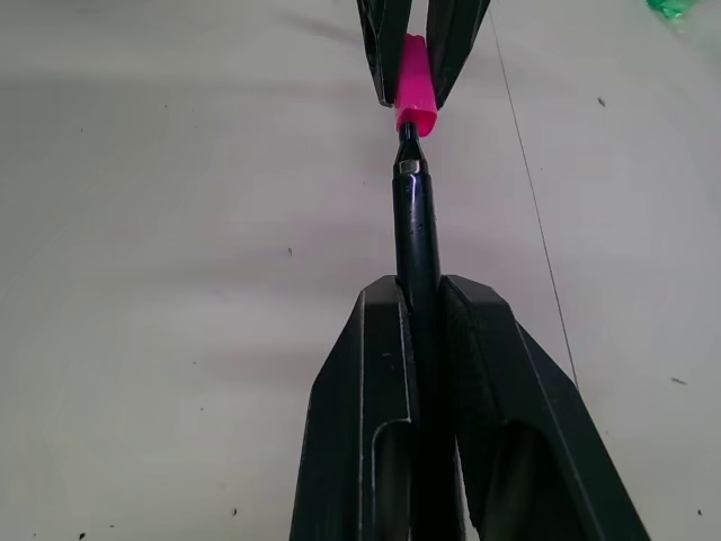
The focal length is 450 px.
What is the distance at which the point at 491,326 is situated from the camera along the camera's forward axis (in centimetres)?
6.9

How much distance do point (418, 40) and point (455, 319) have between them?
0.098 meters

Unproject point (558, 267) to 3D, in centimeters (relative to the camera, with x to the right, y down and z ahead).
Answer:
(11.8, -0.1, 25.7)

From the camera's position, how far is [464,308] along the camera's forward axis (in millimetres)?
73

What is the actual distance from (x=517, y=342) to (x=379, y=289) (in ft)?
0.096

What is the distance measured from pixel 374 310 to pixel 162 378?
0.456 ft

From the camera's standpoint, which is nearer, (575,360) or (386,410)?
(386,410)

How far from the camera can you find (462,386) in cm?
7.2

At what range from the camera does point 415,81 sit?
11.8 centimetres

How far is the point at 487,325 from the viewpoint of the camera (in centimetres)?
7.0

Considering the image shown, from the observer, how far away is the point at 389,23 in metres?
0.121

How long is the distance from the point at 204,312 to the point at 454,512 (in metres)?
0.151

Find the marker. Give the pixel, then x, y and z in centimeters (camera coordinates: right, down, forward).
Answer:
(415, 224), at (1.3, -1.0, 9.7)

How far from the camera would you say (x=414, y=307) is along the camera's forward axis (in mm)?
87

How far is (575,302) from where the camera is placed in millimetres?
250

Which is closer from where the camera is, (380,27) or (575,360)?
(380,27)

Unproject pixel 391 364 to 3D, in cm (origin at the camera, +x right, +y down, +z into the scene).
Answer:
(0.5, 1.4, 6.4)
